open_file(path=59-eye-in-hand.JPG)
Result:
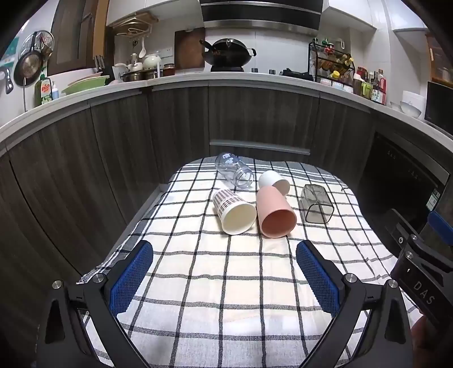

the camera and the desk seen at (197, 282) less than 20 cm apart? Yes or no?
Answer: No.
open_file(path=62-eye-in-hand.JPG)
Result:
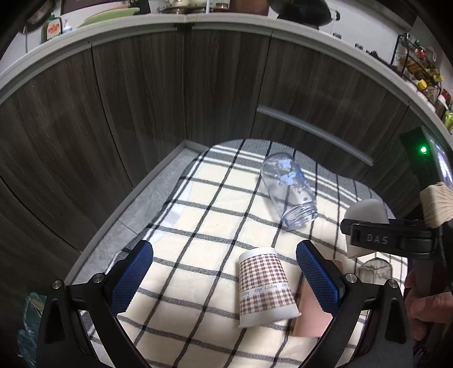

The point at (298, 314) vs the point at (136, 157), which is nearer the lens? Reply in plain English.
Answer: When the point at (298, 314) and the point at (136, 157) are compared by distance to the camera, the closer is the point at (298, 314).
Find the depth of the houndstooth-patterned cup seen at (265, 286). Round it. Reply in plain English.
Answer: From the lens, the houndstooth-patterned cup seen at (265, 286) is about 17 cm away.
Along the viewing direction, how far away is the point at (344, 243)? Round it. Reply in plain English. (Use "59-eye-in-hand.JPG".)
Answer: The range from the camera to the point at (344, 243) is 31 cm.
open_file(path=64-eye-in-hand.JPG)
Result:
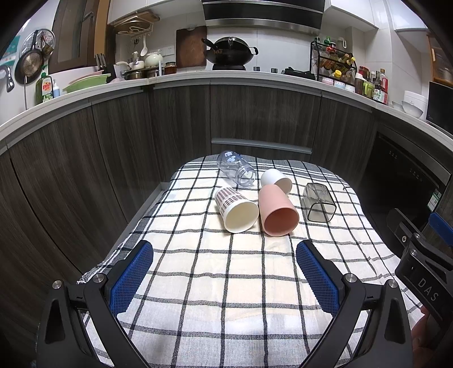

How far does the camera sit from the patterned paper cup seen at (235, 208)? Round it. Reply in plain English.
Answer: The patterned paper cup seen at (235, 208) appears at a camera distance of 32 cm.
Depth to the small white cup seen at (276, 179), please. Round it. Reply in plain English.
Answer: From where the picture was taken, the small white cup seen at (276, 179) is about 41 cm away.
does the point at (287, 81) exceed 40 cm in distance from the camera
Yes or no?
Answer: Yes.
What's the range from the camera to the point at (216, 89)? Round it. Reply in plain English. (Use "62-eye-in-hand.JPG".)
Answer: Along the camera's viewing axis, the point at (216, 89) is 70 cm out.
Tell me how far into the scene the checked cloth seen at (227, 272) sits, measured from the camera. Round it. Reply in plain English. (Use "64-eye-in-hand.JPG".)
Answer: The checked cloth seen at (227, 272) has a depth from the camera of 27 cm.
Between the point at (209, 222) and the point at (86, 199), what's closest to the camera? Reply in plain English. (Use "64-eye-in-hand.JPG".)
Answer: Between the point at (209, 222) and the point at (86, 199), the lens is nearest to the point at (209, 222).
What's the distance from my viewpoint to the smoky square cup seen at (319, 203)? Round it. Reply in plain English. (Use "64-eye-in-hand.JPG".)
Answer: From where the picture was taken, the smoky square cup seen at (319, 203) is about 34 cm away.
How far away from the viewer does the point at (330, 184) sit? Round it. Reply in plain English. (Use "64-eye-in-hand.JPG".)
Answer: The z-distance from the camera to the point at (330, 184) is 50 cm.
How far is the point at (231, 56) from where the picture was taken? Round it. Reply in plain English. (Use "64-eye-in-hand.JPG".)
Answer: The depth of the point at (231, 56) is 83 cm.
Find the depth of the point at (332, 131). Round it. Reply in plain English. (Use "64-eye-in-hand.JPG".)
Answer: From the lens, the point at (332, 131) is about 80 cm away.
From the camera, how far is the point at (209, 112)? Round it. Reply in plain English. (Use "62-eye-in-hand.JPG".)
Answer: The camera sees the point at (209, 112) at a depth of 81 cm.
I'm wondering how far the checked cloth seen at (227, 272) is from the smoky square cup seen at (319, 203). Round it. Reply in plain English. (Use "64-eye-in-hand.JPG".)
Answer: The direct distance between the smoky square cup seen at (319, 203) and the checked cloth seen at (227, 272) works out to 24 cm.
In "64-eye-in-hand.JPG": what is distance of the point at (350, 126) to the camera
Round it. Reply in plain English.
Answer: Relative to the camera, the point at (350, 126) sits at a depth of 75 cm.
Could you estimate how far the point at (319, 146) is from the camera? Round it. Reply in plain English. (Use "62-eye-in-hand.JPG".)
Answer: The camera sees the point at (319, 146) at a depth of 67 cm.
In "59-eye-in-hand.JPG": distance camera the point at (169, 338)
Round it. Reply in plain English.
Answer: The point at (169, 338) appears at a camera distance of 17 cm.
